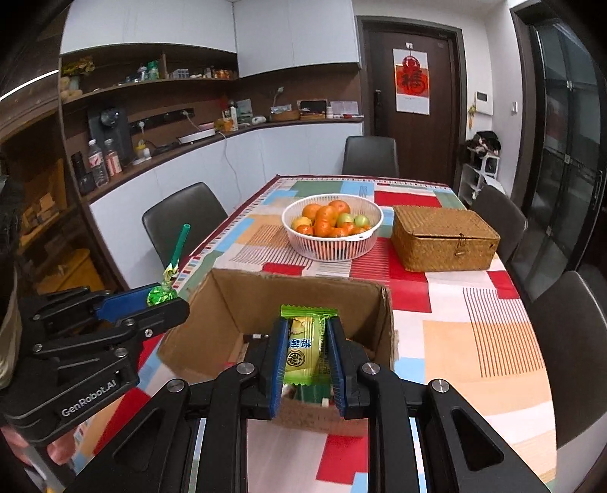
The estimated depth of the patchwork-clothed counter at column 448, row 303 from the camera is 40.3cm.
The range offset of the red poster at column 412, row 82 beyond the surface at column 432, row 191 is 66.1cm.
The distance from the patchwork-clothed counter at column 448, row 303 to the closed wicker box at column 444, row 237 is 13.9cm.
Measured from the camera, the closed wicker box at column 444, row 237 is 43.2cm away.
